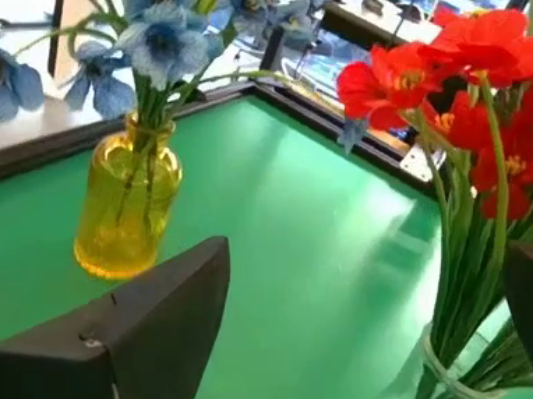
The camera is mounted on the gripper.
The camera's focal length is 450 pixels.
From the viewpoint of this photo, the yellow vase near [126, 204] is 319 mm away.
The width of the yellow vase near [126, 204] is 61 mm.
